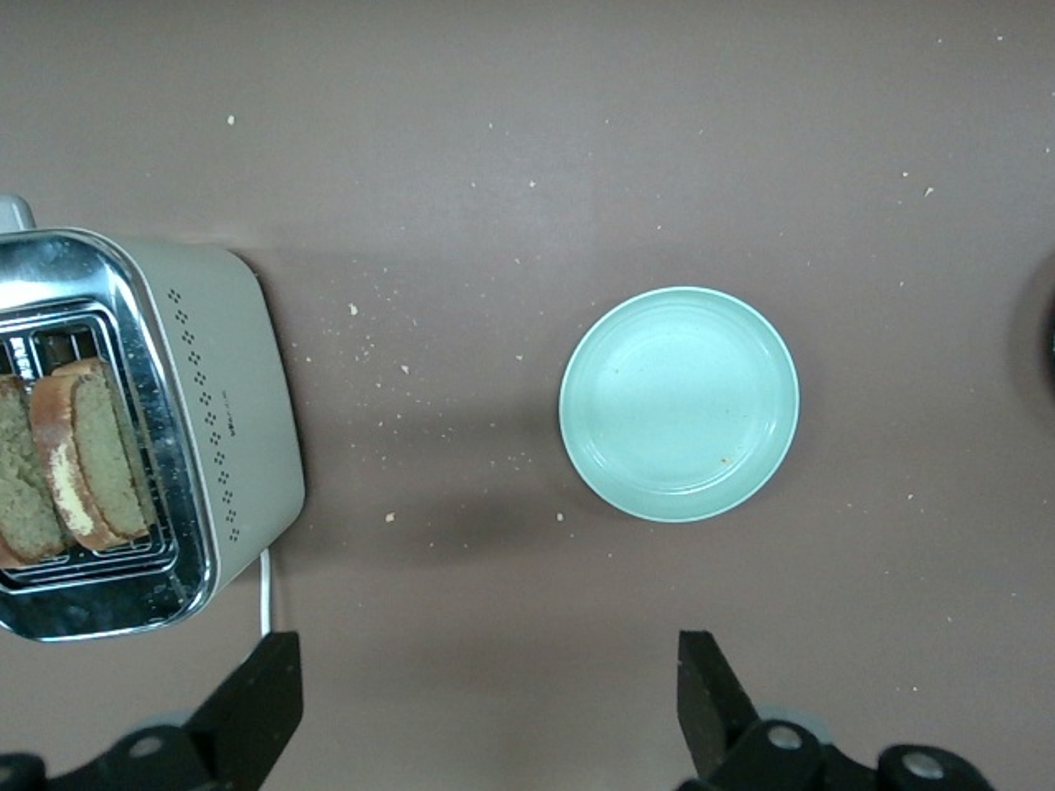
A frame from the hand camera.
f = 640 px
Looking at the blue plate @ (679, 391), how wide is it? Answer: roughly 19.9 centimeters
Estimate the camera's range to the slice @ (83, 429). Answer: roughly 33.1 centimeters
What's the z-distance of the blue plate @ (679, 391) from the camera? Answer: roughly 54.3 centimeters
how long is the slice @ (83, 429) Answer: roughly 9.9 centimeters
